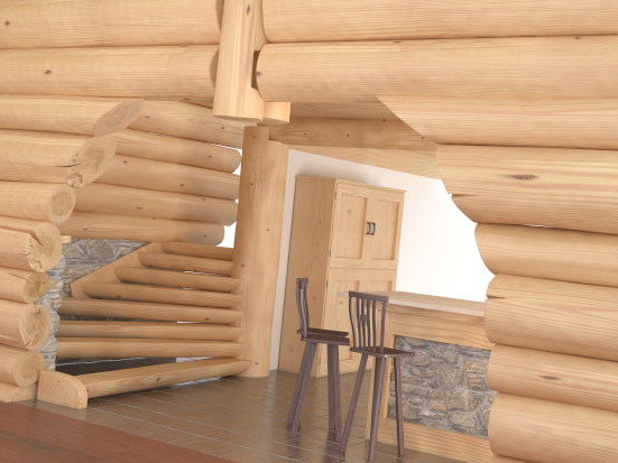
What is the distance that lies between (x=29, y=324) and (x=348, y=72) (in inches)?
150

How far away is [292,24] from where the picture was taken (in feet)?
24.3

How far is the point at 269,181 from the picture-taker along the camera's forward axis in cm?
1156

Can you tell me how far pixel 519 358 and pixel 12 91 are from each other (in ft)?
17.6

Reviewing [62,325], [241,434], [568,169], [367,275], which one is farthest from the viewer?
[367,275]

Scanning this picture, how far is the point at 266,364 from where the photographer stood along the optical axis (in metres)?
11.7

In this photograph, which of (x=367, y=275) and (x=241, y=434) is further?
(x=367, y=275)

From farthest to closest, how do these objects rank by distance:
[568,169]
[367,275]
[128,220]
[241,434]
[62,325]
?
[367,275] > [128,220] > [62,325] > [241,434] > [568,169]

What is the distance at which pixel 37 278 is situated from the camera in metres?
8.94

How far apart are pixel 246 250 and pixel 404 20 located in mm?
5133

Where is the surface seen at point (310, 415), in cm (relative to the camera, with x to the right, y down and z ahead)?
(1, 177, 958)

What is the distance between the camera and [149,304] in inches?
441

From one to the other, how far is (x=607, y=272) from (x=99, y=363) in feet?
22.6

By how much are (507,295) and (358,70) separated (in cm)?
193

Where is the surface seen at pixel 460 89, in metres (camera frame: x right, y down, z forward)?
(1.01, -0.95, 6.67)

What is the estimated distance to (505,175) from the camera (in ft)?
20.8

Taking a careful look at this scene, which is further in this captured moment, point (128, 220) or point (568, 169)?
point (128, 220)

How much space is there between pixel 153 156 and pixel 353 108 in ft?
9.90

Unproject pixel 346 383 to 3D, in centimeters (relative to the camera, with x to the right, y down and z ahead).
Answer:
(43, 179, 1170)

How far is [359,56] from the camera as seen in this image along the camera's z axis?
7.05 metres

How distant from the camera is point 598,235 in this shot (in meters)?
6.25

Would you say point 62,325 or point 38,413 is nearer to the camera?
point 38,413

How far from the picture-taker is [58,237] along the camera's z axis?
29.7ft
